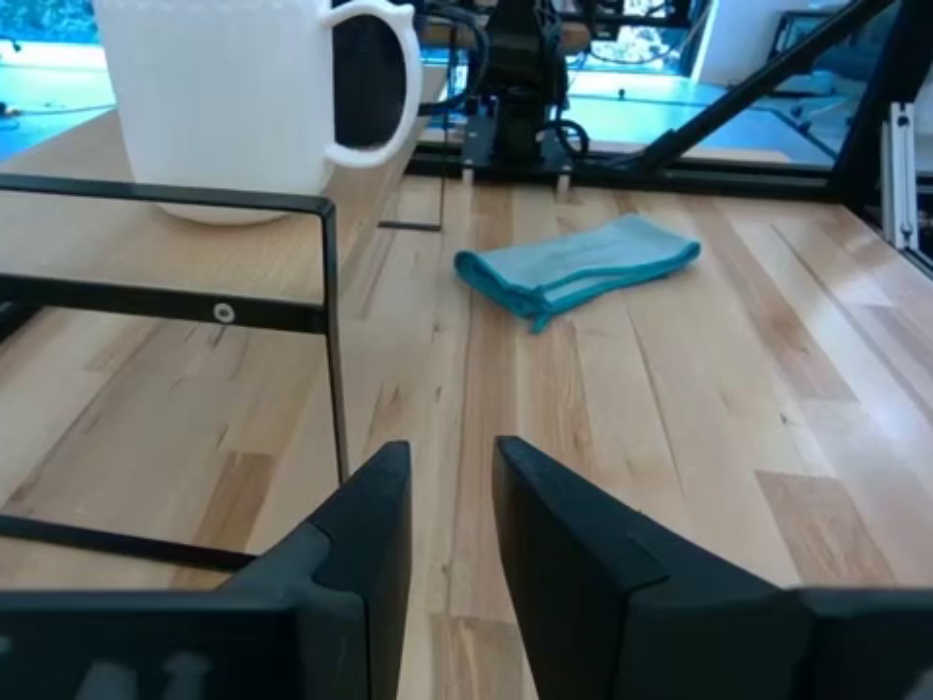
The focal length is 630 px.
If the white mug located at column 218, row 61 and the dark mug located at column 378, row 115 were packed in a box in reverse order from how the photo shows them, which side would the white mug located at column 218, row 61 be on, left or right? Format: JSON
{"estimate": "right"}

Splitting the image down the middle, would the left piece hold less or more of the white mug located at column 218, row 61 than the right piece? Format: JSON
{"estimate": "more"}

